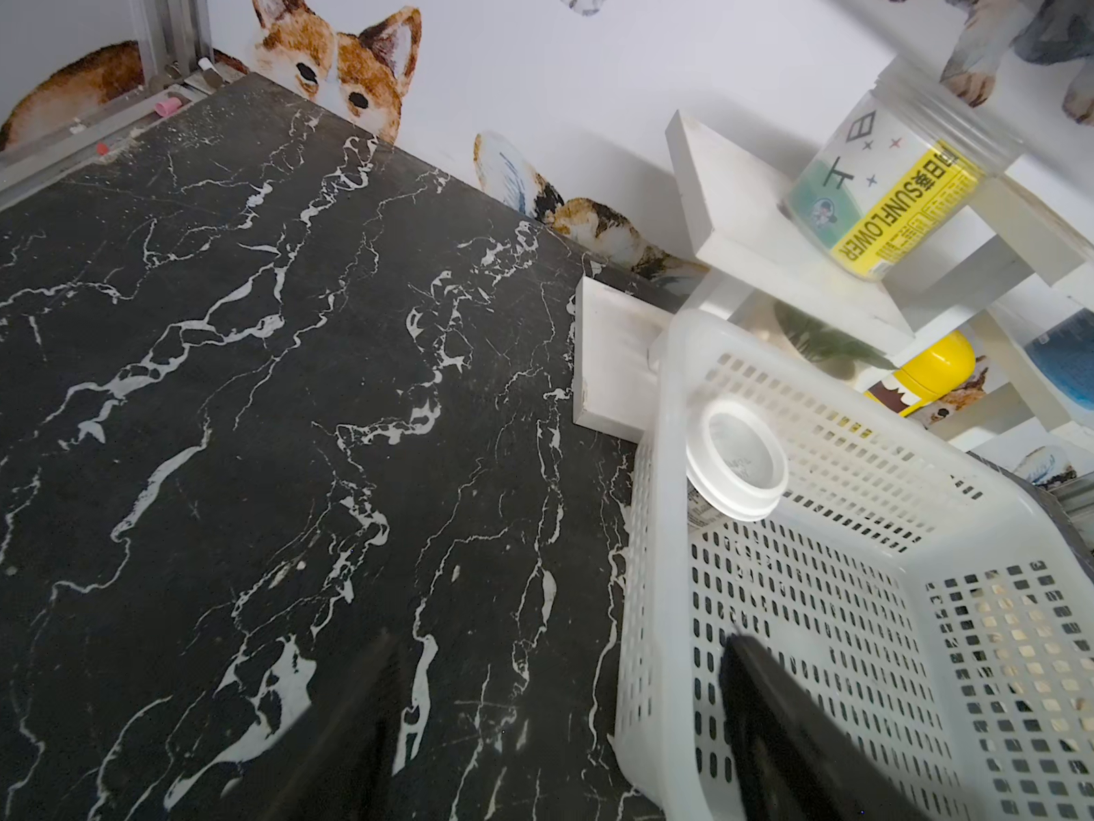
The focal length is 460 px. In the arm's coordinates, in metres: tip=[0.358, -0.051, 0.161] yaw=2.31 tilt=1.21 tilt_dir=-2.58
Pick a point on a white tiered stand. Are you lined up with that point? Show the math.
White tiered stand: pixel (747, 241)
Where the gripper would land if lowered vertically: (418, 739)
Gap right in the image ~ 0.097 m
Gap up in the image ~ 0.191 m
Image right, in the arm's axes = (cos(yaw), sin(yaw)) = (cos(2.31), sin(2.31)) = (-0.674, 0.739)
Image up, in the arm's axes = (-sin(yaw), cos(yaw)) = (-0.739, -0.674)
Move = gap right * image right + gap up * image up = 0.097 * (-0.674, 0.739) + 0.191 * (-0.739, -0.674) = (-0.207, -0.057) m
Target = tip + move = (0.358, -0.051) + (-0.207, -0.057) = (0.151, -0.108) m
Length of the move = sqrt((-0.207)**2 + (-0.057)**2) = 0.215 m
Lined up (within 0.02 m)? 0.215 >= 0.02, so no
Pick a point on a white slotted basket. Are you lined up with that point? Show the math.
White slotted basket: pixel (911, 588)
Where the gripper would land if lowered vertically: (418, 739)
Gap right in the image ~ 0.386 m
Gap up in the image ~ 0.112 m
Image right, in the arm's axes = (cos(yaw), sin(yaw)) = (cos(2.31), sin(2.31)) = (-0.674, 0.739)
Image up, in the arm's axes = (-sin(yaw), cos(yaw)) = (-0.739, -0.674)
Move = gap right * image right + gap up * image up = 0.386 * (-0.674, 0.739) + 0.112 * (-0.739, -0.674) = (-0.343, 0.210) m
Target = tip + move = (0.358, -0.051) + (-0.343, 0.210) = (0.015, 0.159) m
Length of the move = sqrt((-0.343)**2 + 0.210**2) = 0.402 m
Lined up (within 0.02 m)? 0.402 >= 0.02, so no
